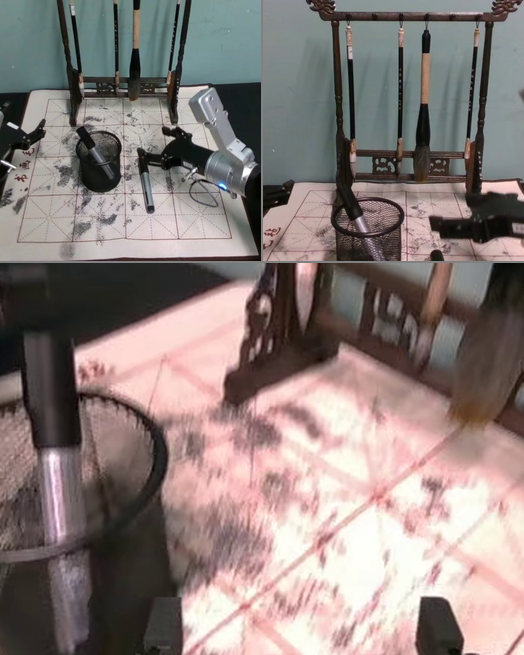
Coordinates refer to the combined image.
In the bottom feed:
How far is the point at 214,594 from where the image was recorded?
317mm

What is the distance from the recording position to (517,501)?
37.8cm

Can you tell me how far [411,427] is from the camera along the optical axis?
42.1cm

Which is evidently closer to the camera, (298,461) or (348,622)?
(348,622)

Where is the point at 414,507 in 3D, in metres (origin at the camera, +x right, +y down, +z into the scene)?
(0.097, 0.031, 0.373)

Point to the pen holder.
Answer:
(41, 520)

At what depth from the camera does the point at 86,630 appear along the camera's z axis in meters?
0.233

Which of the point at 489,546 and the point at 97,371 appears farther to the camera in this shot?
the point at 97,371

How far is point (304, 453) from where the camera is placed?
1.340 ft

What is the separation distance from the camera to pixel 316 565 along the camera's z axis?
334mm

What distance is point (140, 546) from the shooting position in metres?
0.237

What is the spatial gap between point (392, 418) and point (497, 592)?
5.94 inches

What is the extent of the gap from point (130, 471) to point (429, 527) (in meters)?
0.193

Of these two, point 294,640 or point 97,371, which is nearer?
point 294,640

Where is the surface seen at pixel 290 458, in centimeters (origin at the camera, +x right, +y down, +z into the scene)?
(2.0, -0.1, 40.5)

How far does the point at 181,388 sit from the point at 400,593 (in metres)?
0.233

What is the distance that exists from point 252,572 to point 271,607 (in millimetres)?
26

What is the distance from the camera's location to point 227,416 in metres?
0.434
